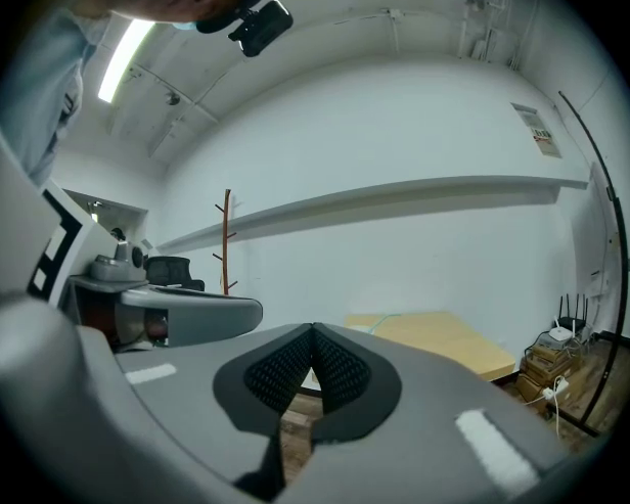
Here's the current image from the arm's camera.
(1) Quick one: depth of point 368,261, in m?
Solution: Maybe 0.900 m.
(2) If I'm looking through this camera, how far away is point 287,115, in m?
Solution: 1.055 m.
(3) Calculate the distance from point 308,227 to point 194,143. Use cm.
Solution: Roughly 240.2 cm.
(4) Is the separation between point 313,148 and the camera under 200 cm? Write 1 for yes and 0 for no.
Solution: 1
